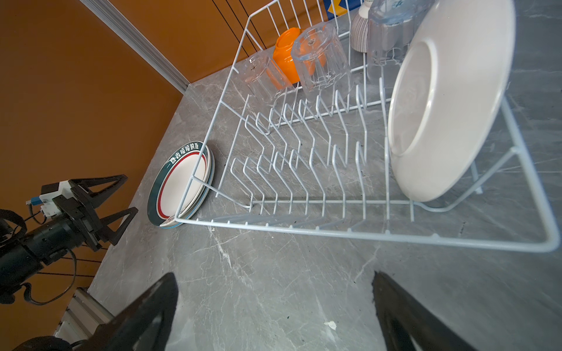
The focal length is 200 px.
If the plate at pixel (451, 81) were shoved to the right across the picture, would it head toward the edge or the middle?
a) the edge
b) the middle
a) the edge
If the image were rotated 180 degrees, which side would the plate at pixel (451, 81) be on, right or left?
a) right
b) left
b) left
